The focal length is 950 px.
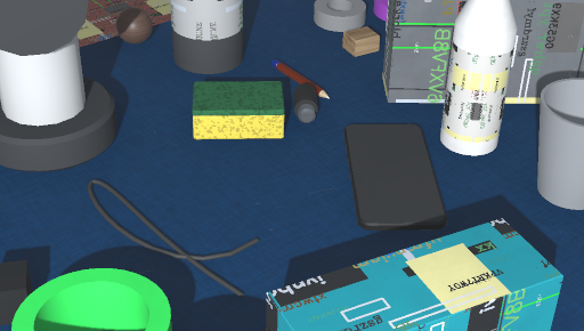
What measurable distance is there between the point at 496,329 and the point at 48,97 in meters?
0.44

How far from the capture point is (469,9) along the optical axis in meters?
0.83

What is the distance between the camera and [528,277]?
2.153 ft

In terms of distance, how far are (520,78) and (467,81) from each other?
129 millimetres

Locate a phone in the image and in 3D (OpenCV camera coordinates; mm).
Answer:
(392, 178), at (91, 12, 852)

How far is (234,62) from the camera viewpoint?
40.37 inches

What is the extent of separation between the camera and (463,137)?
2.923 feet

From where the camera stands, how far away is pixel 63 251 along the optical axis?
77.4cm

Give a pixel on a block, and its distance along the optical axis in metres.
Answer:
(3, 290), 0.687 metres

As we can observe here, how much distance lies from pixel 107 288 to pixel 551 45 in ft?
1.69

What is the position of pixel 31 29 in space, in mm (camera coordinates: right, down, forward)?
(-214, -112, 793)

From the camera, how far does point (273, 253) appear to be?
0.78m

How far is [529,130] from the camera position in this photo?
93.9 cm

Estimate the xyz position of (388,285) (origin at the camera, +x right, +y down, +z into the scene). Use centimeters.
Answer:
(6.6, 8.3, 64.7)

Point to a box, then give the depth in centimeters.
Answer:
(408,321), 61.9 centimeters

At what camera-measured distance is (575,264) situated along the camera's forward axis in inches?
30.35
